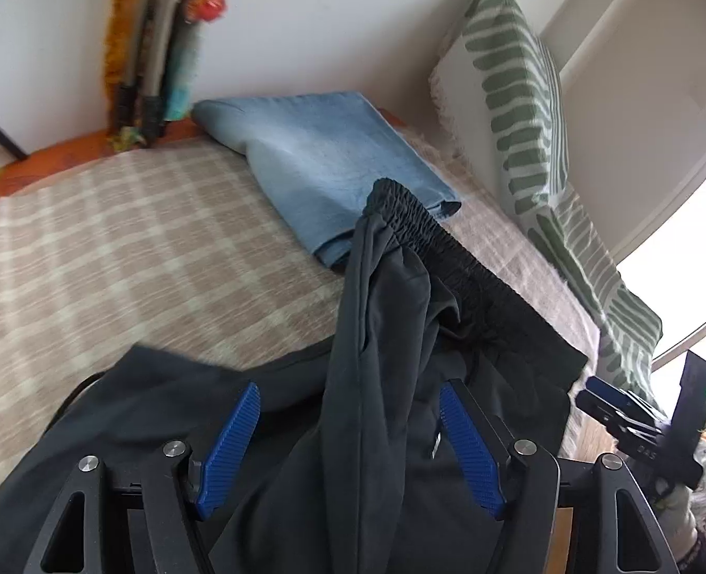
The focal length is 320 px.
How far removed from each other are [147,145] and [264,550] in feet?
1.230

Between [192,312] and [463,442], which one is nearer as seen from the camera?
[463,442]

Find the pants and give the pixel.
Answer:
(382, 370)

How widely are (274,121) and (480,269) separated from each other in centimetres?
27.2

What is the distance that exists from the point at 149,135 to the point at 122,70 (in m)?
0.092

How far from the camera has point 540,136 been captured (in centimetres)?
49.7

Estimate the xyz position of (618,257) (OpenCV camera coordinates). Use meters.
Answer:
(1.151, -0.140, 1.024)

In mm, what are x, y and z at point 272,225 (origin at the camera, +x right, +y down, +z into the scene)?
(-73, -56, 278)

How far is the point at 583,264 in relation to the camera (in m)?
0.847

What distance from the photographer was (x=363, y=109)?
415mm

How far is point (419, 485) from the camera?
184 millimetres

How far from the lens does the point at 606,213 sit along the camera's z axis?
1001mm

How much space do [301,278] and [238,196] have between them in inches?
4.26

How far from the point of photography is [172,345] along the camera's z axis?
180 mm

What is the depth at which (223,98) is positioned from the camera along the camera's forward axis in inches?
12.42

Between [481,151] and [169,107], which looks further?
[481,151]

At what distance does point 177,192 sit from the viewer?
254 mm

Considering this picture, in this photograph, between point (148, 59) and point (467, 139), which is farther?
point (467, 139)
